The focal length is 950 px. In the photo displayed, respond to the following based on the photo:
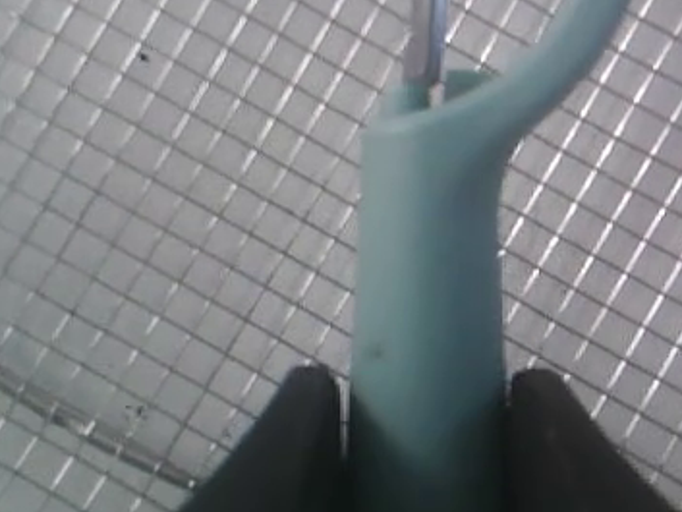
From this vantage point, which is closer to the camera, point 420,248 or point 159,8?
point 420,248

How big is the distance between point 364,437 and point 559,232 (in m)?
0.14

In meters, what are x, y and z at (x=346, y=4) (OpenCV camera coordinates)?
(0.001, -0.067, 0.251)

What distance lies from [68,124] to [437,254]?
167 millimetres

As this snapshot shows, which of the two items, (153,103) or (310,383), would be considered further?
(153,103)

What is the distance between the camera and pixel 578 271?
0.792ft

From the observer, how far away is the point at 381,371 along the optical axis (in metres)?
0.11

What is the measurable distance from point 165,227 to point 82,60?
0.05m

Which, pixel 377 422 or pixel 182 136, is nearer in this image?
pixel 377 422

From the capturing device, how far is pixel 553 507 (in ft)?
0.29

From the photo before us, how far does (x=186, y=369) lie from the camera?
0.821ft

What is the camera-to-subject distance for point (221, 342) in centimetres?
25.2

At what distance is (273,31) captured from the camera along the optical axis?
255mm

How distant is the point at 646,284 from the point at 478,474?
151 mm

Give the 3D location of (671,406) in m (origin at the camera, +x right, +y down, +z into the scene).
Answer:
(0.086, 0.039, 0.246)

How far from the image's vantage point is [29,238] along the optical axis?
0.25 metres

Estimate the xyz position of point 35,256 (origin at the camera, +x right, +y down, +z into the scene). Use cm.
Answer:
(-7.7, 0.0, 25.0)

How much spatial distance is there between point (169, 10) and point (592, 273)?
5.12 inches

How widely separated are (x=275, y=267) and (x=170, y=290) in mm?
27

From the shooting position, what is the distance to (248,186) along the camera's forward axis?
257mm

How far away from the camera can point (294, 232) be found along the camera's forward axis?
259 mm
